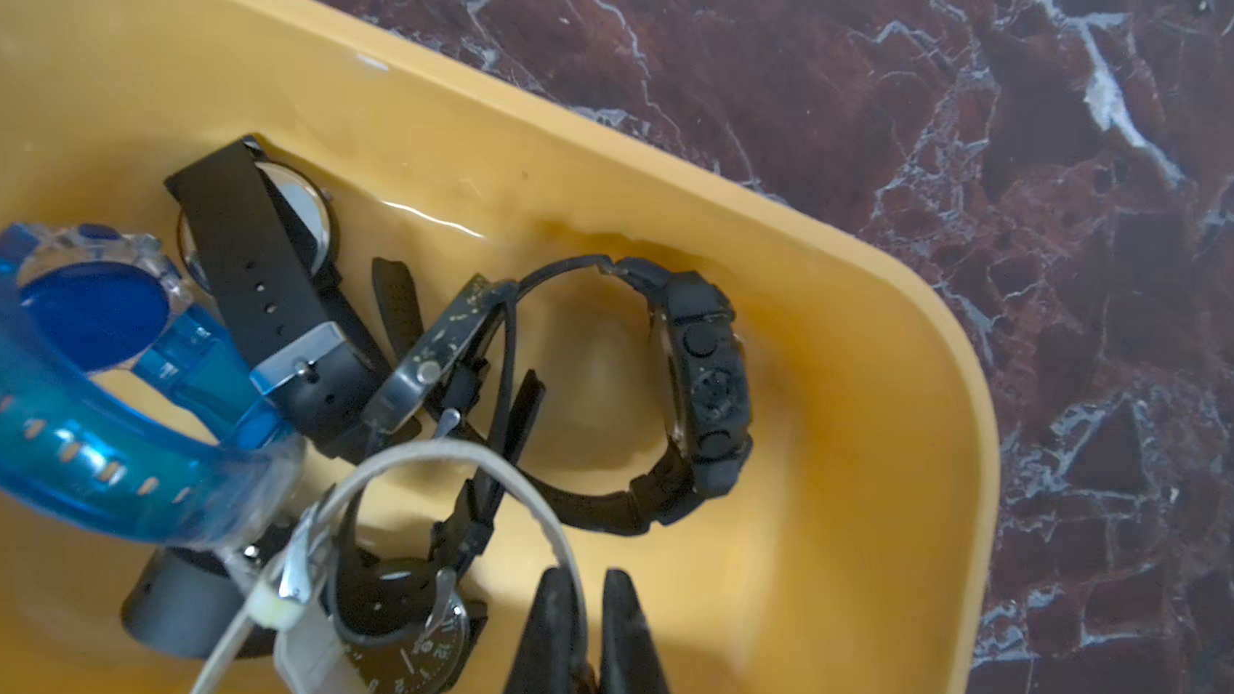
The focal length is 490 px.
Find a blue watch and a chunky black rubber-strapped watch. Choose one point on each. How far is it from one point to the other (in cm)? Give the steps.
Blue watch: at (71, 303), depth: about 11.3 cm
Chunky black rubber-strapped watch: at (255, 255), depth: about 12.1 cm
Gap in the image plane: about 3.9 cm
Depth gap = 12.1 - 11.3 = 0.8 cm
Distance = sqrt(gap in the image plane^2 + depth gap^2) = sqrt(3.9^2 + 0.8^2) = 4.0 cm
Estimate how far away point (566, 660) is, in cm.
7.1
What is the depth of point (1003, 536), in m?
0.20
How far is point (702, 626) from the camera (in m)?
0.17
